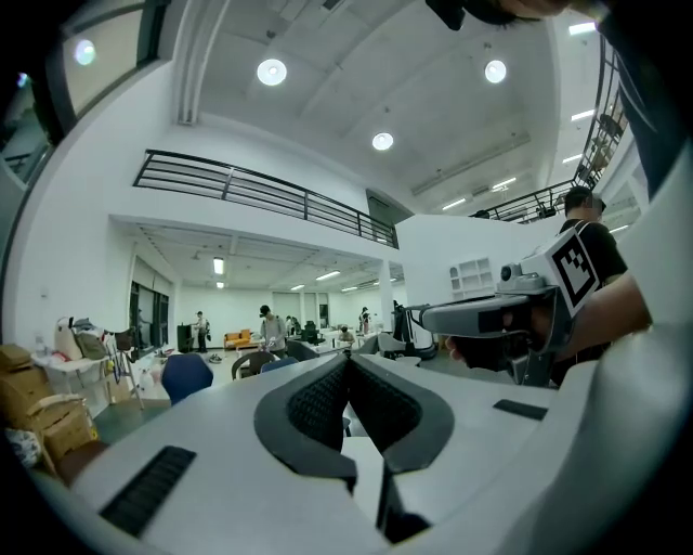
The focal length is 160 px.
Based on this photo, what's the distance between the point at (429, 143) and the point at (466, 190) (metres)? 4.857
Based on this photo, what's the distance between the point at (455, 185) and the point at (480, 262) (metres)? 7.299
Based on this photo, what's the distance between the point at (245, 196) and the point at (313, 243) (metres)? 1.841
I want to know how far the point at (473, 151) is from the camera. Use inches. 228.8
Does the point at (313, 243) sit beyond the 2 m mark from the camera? yes
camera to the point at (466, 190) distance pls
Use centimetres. 852.4
